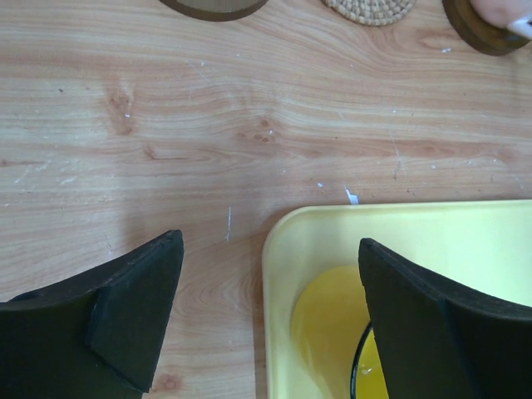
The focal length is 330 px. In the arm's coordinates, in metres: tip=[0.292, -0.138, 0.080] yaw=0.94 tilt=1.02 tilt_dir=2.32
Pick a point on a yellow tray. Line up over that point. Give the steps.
Yellow tray: pixel (475, 243)
Spot straight below the gripper: (240, 241)
Error right in the picture ≈ 0.201 m
Error up in the picture ≈ 0.003 m
Picture right, in the arm's axes = (cos(yaw), sin(yaw)) = (cos(0.94), sin(0.94)) = (0.590, 0.808)
Picture up, in the arm's axes = (-sin(yaw), cos(yaw)) = (-0.808, 0.590)
Move = error right × picture right + error up × picture up = 0.201 × (0.590, 0.808) + 0.003 × (-0.808, 0.590) = (0.116, 0.164) m
Goal = tip + move = (0.292, -0.138) + (0.116, 0.164) = (0.408, 0.026) m
Length of the move = √(0.116² + 0.164²) = 0.201 m
Lined up to begin with (within 0.02 m)? 0.201 ≥ 0.02, so no
